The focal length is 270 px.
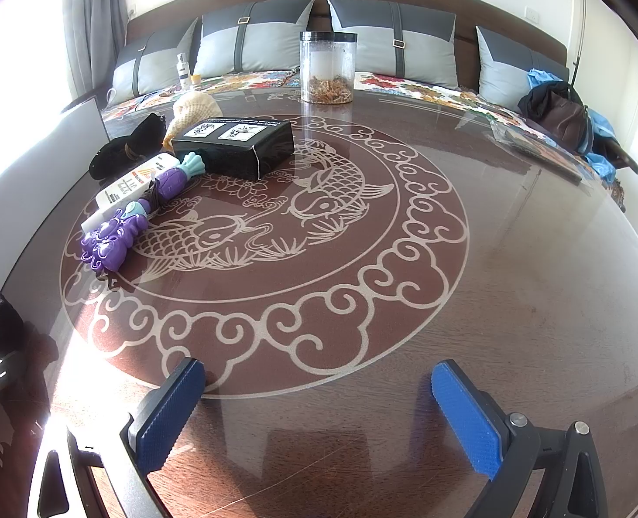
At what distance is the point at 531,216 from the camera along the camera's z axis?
7.74 inches

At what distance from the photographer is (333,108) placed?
34.2cm

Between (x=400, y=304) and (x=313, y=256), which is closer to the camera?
(x=400, y=304)

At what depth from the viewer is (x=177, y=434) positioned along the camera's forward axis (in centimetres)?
7.3

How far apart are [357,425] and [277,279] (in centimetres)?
8.6

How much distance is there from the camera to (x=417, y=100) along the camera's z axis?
0.420 meters

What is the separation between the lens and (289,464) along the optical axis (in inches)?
3.31

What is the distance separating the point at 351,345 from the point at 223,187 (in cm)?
16.0

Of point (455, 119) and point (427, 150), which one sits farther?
point (455, 119)

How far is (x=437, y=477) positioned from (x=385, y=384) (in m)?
0.051

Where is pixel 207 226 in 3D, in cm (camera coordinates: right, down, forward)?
(-7.7, -2.4, 17.5)

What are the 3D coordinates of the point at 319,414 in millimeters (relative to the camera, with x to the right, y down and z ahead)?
(0, 64, 99)

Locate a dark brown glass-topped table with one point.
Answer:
(531, 290)

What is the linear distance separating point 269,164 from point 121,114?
1.146 m

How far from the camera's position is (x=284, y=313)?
13.1 cm

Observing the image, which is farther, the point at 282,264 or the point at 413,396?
the point at 282,264

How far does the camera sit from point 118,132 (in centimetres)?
37.6

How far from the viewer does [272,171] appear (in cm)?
22.0
